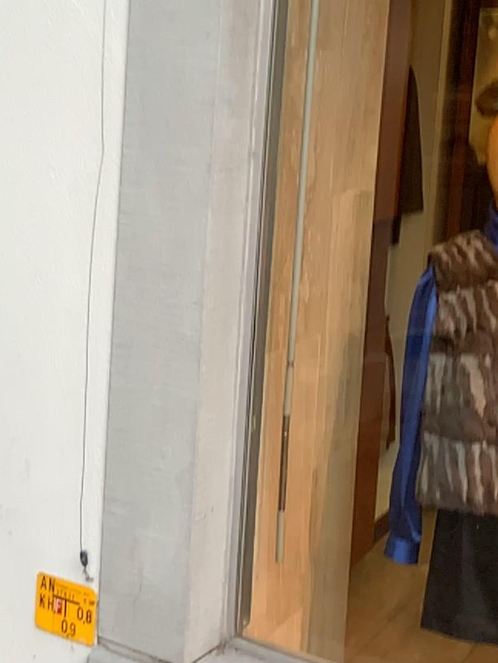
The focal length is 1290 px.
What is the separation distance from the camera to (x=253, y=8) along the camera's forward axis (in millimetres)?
2206

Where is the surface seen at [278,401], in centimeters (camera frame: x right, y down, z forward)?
(6, 14, 260)

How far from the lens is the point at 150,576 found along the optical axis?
7.73 feet

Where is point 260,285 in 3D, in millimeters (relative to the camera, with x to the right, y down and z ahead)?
(20, -86, 2451)

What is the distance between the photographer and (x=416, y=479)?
2737mm

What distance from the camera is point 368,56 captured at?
9.18 feet

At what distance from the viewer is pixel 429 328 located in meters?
2.73

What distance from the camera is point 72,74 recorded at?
2.31 meters

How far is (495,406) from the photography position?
104 inches

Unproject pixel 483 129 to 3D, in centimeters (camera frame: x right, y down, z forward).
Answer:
(48, -42, 266)

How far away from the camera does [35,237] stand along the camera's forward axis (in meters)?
2.41

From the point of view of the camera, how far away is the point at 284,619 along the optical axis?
2642 mm

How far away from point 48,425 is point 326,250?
2.43 feet
